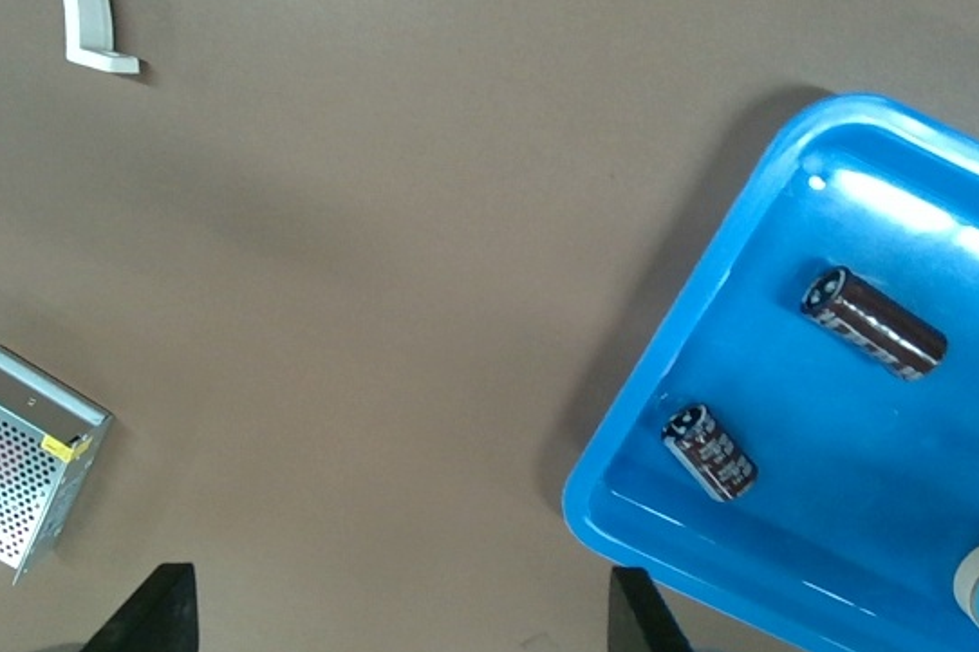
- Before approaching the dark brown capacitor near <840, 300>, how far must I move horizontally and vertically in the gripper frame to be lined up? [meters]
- Right: 0.195 meters / up: 0.066 meters
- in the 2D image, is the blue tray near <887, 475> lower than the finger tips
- No
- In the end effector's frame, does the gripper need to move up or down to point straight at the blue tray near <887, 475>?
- Down
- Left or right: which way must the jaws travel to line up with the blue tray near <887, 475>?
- Right
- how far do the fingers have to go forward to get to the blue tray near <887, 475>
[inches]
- 8.5 inches
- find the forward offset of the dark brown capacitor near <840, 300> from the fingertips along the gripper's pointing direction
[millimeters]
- 169 millimeters
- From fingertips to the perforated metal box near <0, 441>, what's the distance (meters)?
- 0.358 meters
